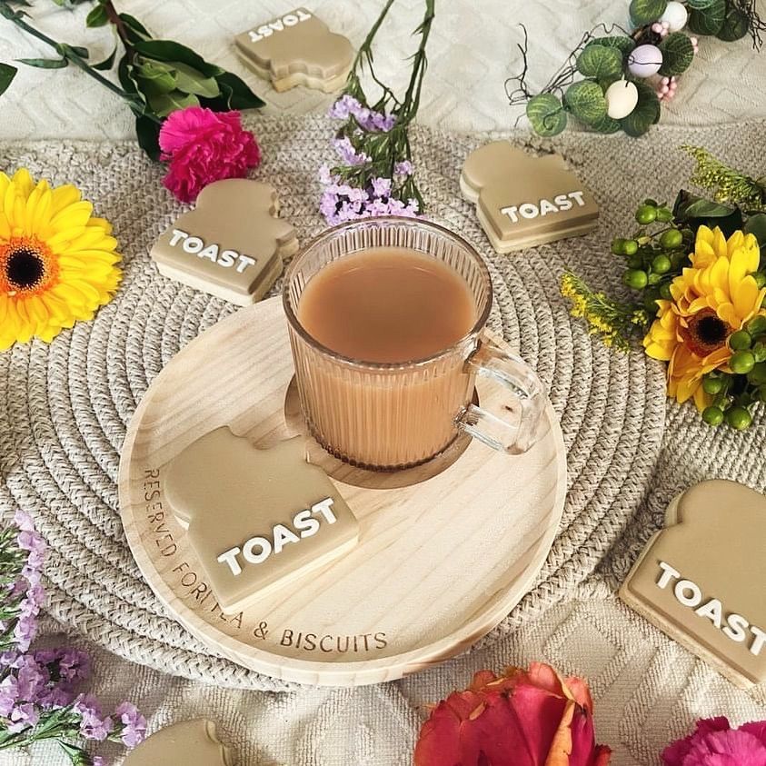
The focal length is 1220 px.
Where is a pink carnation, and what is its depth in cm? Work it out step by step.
Position in the image: (204, 149)
Endpoints: (164, 161), (253, 136)
Span in pixels = √((253 − 164)² + (161 − 136)²) = 92 px
Physical span ≈ 5.3 cm
Distance = focal length × physical span ÷ span in pixels = 1220 × 5.3 ÷ 92 = 70.3 cm
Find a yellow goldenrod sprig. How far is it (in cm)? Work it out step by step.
Position in the image: (604, 313)
Endpoints: (562, 284), (636, 334)
Span in pixels = √((636 − 562)² + (334 − 284)²) = 89 px
Physical span ≈ 4.7 cm
Distance = focal length × physical span ÷ span in pixels = 1220 × 4.7 ÷ 89 = 64.4 cm
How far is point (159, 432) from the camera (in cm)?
58.0
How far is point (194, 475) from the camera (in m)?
0.545
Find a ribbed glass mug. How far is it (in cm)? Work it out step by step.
Position in the image: (413, 386)
Endpoints: (303, 250), (506, 452)
Span in pixels = √((506 − 303)² + (452 − 250)²) = 286 px
Physical span ≈ 12.8 cm
Distance = focal length × physical span ÷ span in pixels = 1220 × 12.8 ÷ 286 = 54.6 cm
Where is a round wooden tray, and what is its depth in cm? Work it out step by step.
Position in the image: (403, 520)
Endpoints: (127, 440), (520, 596)
Span in pixels = √((520 − 127)² + (596 − 440)²) = 423 px
Physical span ≈ 18.8 cm
Distance = focal length × physical span ÷ span in pixels = 1220 × 18.8 ÷ 423 = 54.2 cm
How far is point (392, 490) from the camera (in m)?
0.564
